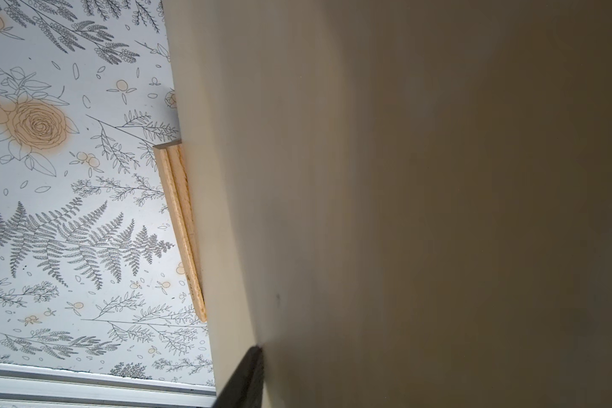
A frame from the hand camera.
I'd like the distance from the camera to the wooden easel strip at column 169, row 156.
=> 25.6 cm
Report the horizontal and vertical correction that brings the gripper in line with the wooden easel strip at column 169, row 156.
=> 13.4 cm to the left / 0.1 cm up
